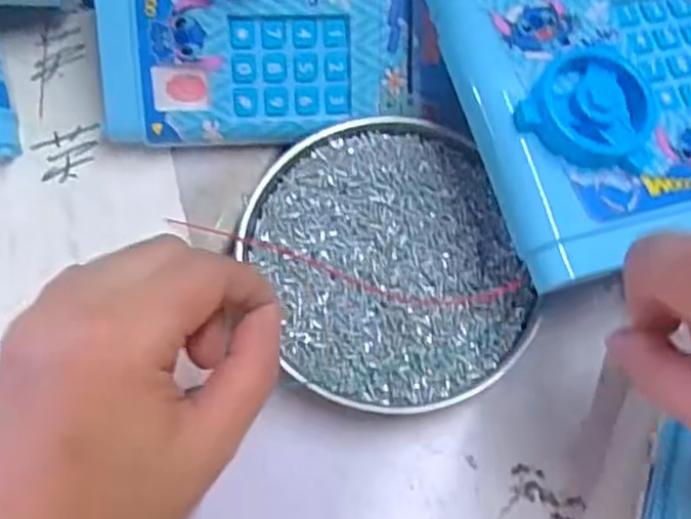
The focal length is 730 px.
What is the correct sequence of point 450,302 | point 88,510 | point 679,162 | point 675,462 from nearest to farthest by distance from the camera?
point 88,510
point 675,462
point 679,162
point 450,302

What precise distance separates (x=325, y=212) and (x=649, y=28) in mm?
165

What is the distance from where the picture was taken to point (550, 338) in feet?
1.09

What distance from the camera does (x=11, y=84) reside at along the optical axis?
0.37 metres

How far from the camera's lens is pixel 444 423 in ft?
1.06

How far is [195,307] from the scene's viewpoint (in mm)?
233

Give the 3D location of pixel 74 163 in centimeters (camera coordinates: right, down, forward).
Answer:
(-13.3, -4.7, 35.9)

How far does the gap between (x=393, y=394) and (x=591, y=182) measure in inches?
4.71

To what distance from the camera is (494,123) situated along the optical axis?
293 millimetres

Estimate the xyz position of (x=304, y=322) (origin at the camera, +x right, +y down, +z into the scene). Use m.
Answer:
(-0.018, 0.028, 0.321)

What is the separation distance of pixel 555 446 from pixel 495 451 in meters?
0.03

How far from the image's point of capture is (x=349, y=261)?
0.33 metres

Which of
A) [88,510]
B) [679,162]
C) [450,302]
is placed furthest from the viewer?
[450,302]

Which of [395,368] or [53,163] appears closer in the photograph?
[395,368]

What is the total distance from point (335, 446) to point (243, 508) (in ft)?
0.15

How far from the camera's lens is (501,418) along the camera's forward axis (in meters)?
0.32

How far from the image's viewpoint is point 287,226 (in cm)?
33.4

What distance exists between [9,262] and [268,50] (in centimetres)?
15.5

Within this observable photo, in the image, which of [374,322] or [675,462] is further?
[374,322]

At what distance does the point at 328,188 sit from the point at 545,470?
0.16 metres

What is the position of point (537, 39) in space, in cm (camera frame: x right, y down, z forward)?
(8.0, -9.1, 30.4)

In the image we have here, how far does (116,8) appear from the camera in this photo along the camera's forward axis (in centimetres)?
32.4
